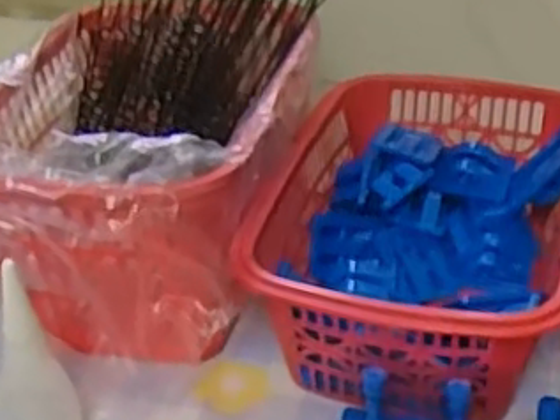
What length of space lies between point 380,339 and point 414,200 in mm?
132

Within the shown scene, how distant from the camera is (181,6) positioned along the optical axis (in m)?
0.590

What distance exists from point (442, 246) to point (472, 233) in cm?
1.9

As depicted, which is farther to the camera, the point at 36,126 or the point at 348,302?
the point at 36,126

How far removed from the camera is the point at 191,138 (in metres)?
0.425

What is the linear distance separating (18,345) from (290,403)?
5.02 inches

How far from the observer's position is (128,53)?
0.579 meters

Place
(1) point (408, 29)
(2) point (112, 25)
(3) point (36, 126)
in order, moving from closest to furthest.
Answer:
(3) point (36, 126)
(2) point (112, 25)
(1) point (408, 29)

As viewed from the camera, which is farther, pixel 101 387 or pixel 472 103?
pixel 472 103

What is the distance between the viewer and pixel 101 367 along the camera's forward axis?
0.463 metres

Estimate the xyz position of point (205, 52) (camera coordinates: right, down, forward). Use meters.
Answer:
(-0.042, -0.090, 0.576)

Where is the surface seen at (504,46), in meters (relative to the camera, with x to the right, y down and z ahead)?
(0.146, -0.107, 0.669)

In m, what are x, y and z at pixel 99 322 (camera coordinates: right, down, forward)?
(-0.084, 0.052, 0.466)

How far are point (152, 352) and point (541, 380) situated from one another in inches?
7.18

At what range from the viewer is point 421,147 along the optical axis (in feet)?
1.818

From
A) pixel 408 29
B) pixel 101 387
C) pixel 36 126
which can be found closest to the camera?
pixel 101 387

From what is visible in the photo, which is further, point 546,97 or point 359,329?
point 546,97

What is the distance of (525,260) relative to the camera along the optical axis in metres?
0.540

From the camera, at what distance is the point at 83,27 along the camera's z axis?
1.917 ft

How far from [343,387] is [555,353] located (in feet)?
0.343

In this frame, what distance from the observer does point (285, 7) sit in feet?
1.908

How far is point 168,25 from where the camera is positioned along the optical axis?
1.918ft

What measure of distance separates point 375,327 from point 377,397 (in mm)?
31
